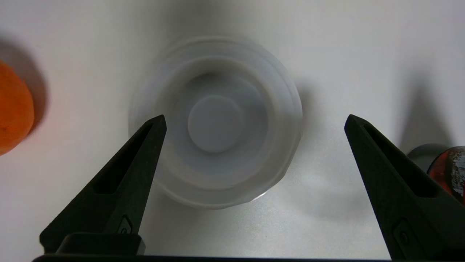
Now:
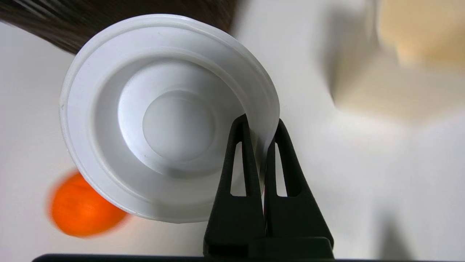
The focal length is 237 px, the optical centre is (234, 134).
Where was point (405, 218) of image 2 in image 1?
[440, 50]
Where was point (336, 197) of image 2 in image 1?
[341, 35]
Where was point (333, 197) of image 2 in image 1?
[337, 36]
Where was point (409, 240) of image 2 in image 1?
[442, 81]
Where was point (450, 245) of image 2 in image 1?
out of view
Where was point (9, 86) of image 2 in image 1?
out of view
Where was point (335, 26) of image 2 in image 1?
out of view
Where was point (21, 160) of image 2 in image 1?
out of view
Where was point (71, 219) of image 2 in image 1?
out of view
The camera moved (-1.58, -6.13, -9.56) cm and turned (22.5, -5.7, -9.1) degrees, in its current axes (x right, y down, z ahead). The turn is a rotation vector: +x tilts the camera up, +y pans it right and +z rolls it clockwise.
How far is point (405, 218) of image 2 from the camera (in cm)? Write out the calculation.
Same point in image 1: (440, 50)
Lens distortion: small
With the camera's turn undone = (440, 50) rotated by (-22.5, 5.7, 9.1) degrees = (481, 180)
Parallax in x = 481 - 405 = 76 px
Pixels from centre = 481 - 234 = 247 px
Depth = (focal length · move right - pixels from centre · move ahead) / parallax = (237 · (-1.58) - 247 · (-9.56)) / 76 = (-374.46 - (-2361.32)) / 76 = 1986.86 / 76 = 26.1 cm
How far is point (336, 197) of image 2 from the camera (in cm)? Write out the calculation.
Same point in image 1: (341, 35)
Lens distortion: small
With the camera's turn undone = (341, 35) rotated by (-22.5, 5.7, 9.1) degrees = (369, 150)
Parallax in y = 150 - 197 = -47 px
Pixels from centre = 150 - 134 = 16 px
Depth = (focal length · move down - pixels from centre · move ahead) / parallax = (237 · (-6.13) - 16 · (-9.56)) / (-47) = (-1452.81 - (-152.96)) / (-47) = -1299.85 / (-47) = 27.7 cm
